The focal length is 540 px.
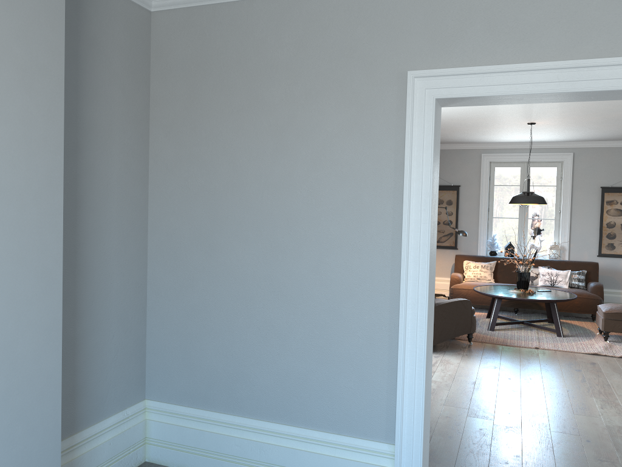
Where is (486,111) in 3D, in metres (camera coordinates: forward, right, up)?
(6.42, 2.10, 1.41)

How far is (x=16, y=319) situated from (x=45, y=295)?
0.50ft

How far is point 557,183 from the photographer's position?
29.6 feet

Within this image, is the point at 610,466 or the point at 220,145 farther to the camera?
the point at 610,466

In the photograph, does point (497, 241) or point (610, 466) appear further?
point (497, 241)

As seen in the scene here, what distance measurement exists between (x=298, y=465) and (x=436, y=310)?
3.38 meters

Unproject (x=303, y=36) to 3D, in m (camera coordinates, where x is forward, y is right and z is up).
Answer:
(2.82, -0.04, 1.01)

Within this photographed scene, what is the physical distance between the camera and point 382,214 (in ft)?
8.85

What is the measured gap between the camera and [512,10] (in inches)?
96.7

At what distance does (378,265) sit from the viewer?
271cm

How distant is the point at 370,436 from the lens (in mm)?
2749

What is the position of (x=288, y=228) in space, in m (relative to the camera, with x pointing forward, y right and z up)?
(2.88, -0.12, 0.01)

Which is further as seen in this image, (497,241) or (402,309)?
(497,241)

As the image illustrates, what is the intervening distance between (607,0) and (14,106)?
8.08 feet

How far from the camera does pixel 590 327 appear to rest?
7362 millimetres

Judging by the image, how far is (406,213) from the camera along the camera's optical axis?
261 centimetres

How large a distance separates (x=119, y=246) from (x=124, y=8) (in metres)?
1.30

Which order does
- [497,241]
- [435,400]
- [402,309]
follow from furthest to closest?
[497,241] > [435,400] > [402,309]

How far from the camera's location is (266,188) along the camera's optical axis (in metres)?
2.92

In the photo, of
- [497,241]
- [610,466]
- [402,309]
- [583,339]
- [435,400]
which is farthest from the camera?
[497,241]

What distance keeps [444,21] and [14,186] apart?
201cm

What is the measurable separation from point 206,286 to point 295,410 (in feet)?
2.78

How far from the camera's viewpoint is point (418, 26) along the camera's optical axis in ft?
8.56
